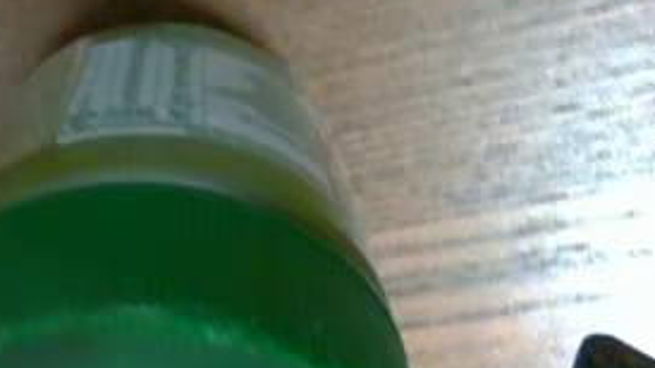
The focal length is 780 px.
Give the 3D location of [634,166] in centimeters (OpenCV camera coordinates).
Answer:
(6.0, -0.4, 17.1)

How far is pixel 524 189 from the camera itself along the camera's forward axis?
0.17 m

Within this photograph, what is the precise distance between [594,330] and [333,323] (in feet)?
0.41

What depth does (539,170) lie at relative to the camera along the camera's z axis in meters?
0.17

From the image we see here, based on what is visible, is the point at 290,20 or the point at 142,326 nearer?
the point at 142,326

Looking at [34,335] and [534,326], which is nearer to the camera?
[34,335]

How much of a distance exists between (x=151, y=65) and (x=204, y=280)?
4.9cm

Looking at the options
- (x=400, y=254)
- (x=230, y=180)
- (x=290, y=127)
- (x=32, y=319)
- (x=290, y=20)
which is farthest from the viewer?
(x=400, y=254)

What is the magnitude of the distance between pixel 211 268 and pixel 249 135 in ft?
0.10

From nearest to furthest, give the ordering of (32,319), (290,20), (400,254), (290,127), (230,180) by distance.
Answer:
(32,319) < (230,180) < (290,127) < (290,20) < (400,254)

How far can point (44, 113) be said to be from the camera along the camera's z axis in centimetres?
10.8

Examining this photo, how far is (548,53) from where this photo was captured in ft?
0.51

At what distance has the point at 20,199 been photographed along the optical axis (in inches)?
3.31

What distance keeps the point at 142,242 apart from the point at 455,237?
0.11 meters

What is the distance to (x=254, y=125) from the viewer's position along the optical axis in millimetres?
108

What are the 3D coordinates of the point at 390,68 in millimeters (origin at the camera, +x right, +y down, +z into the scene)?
(12, -22, 153)

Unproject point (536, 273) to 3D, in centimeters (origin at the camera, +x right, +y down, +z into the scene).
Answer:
(4.3, 1.8, 18.2)

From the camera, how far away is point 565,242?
17.9 centimetres

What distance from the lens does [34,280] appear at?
7.2 centimetres

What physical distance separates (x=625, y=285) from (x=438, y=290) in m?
0.04

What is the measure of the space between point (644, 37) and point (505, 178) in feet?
0.12

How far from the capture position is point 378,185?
165 millimetres

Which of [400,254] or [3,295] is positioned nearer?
[3,295]
